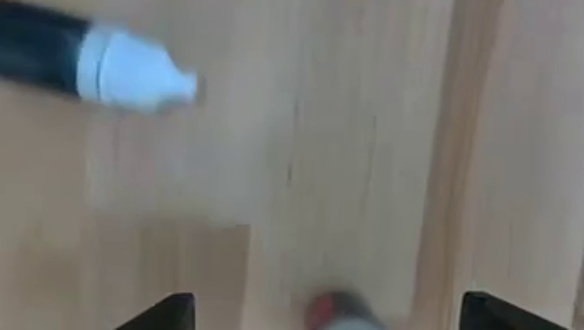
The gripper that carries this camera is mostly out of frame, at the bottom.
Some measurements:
**How do I reposition the tool tip sideways and up or down so it's aimed at the small bottle located at (46,50) (centimeters)?**
6.3 cm to the left, then 5.0 cm up

**Depth to the small bottle located at (46,50), please. [centimeters]**
12.0 cm

